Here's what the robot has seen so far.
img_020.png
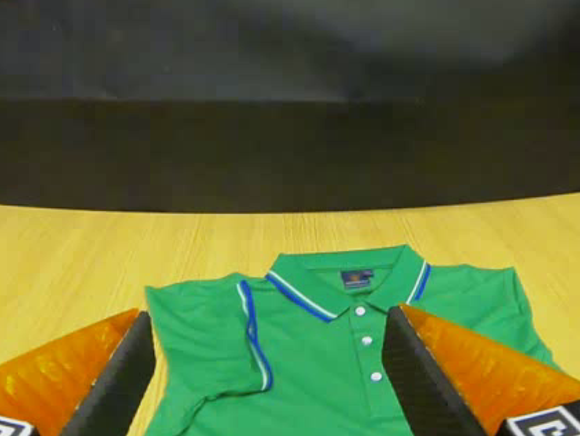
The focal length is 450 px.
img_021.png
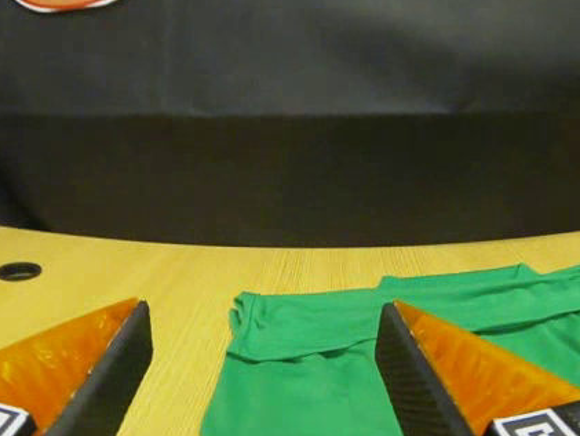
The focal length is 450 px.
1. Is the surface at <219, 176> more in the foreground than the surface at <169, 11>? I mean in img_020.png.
No.
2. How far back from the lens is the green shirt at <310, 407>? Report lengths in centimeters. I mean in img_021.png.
25.0 cm from the camera.
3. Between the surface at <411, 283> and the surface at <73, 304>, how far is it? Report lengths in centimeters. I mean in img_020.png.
Roughly 33.4 cm in a straight line.
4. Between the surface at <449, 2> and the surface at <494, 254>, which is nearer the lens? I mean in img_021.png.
The surface at <449, 2> is nearer the lens.
